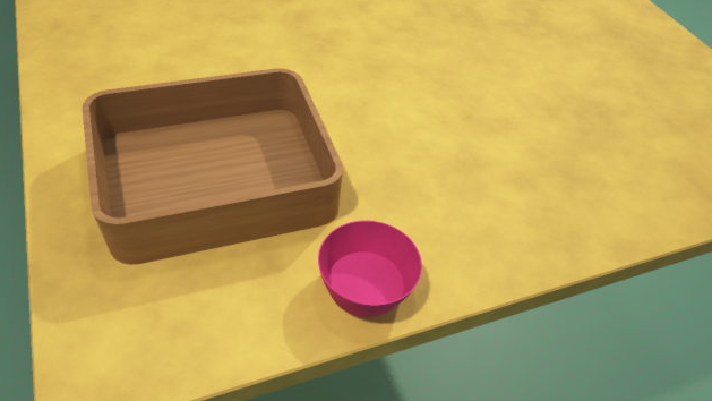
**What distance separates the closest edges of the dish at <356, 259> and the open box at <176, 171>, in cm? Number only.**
3.4

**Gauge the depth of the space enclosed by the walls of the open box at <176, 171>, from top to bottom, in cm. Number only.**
4.9

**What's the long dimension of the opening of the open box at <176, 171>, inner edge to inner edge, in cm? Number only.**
20.4

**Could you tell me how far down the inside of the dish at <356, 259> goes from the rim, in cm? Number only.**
3.3

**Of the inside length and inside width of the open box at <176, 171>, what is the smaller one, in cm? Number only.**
16.4

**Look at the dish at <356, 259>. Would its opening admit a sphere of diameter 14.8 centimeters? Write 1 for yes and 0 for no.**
0

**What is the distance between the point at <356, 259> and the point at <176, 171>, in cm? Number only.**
20.4

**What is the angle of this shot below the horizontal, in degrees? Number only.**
47

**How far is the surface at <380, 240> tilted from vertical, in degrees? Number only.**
17

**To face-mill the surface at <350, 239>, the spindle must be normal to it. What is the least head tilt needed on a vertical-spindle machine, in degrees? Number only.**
73

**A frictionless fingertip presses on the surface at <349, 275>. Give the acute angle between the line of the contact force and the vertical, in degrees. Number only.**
0

